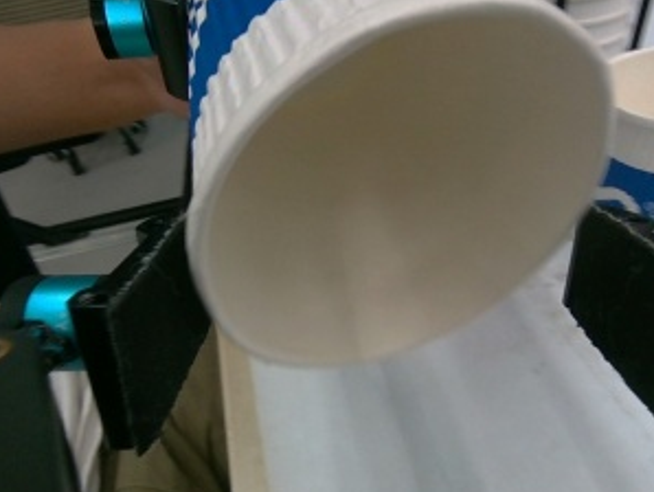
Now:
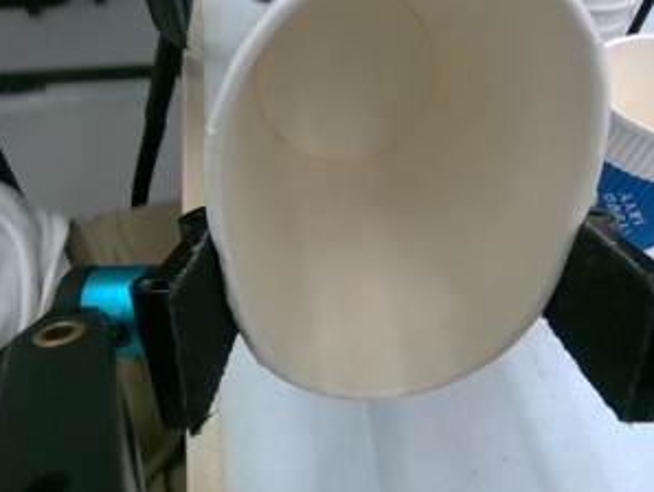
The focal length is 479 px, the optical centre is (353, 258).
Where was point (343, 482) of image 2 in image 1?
out of view
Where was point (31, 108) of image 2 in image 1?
[77, 253]
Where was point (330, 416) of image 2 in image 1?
out of view
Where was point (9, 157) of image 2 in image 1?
hidden
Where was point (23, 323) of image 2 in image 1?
hidden
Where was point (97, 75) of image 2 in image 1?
[134, 214]
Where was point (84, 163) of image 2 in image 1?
hidden
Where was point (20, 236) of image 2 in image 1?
hidden
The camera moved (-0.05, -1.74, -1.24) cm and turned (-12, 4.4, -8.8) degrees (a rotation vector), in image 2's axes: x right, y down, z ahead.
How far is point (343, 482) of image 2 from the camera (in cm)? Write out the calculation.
Match in image 1: out of view, so can't triangulate
Estimated depth ≈ 18.7 cm
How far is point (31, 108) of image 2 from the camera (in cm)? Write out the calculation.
Match in image 1: (77, 253)
Lens distortion: small
With the camera's turn undone = (77, 253) rotated by (12, -4.4, 8.8) degrees = (27, 99)
Parallax in y = 99 - 108 = -9 px, too small to triangulate
Estimated depth ≈ 130.0 cm
